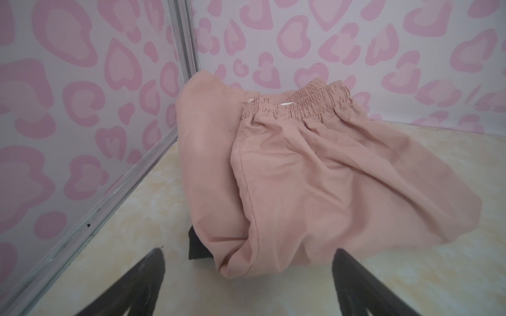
am i left of the black garment at (x=197, y=251) no
With depth held fixed, what translation aligns the gripper with the waistband at (x=332, y=99)? Use a full sentence. The alignment correction needed for the waistband at (x=332, y=99) in the gripper's own frame is 4.7 inches right and 1.8 inches up.
gap between jaw tips and the pink shorts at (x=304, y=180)? Use a full sentence. The Euclidean distance from the gripper fingertips to the pink shorts is 4.5 inches.
What depth would a depth sensor at the camera report for the black garment at (x=197, y=251)? Use a full sentence. Measured from the camera, the black garment at (x=197, y=251) is 7.0 inches away.
